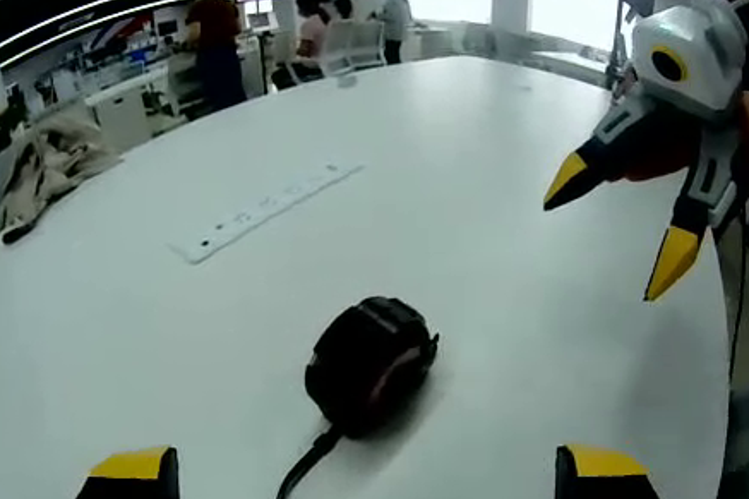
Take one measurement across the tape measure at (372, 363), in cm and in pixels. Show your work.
Actual size ≈ 8.6 cm
Edges: (322, 413), (421, 315)
Size in pixels = √((421 − 322)² + (413 − 315)²) = 139 px
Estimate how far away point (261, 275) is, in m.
0.363
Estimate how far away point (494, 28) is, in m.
4.028
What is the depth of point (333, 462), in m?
0.223
